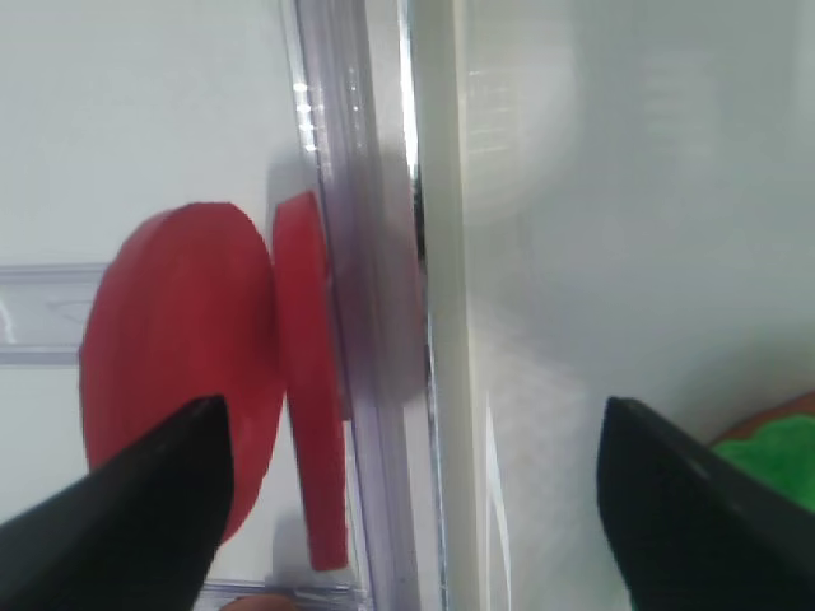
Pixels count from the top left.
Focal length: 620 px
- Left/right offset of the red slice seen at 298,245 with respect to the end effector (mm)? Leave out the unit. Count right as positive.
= -22
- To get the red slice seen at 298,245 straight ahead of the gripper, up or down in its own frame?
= up
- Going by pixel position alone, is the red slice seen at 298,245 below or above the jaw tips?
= above
